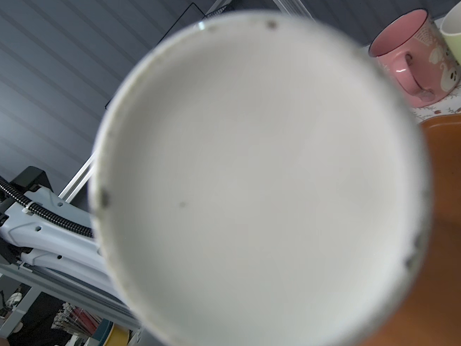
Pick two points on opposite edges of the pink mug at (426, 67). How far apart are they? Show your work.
Real span ≈ 13.8 cm
Endpoints: (390, 23), (447, 93)
Span in the image = √((447 − 390)² + (93 − 23)²) = 90 px
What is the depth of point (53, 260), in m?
0.352
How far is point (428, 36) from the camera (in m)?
0.329
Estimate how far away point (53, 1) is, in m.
0.568
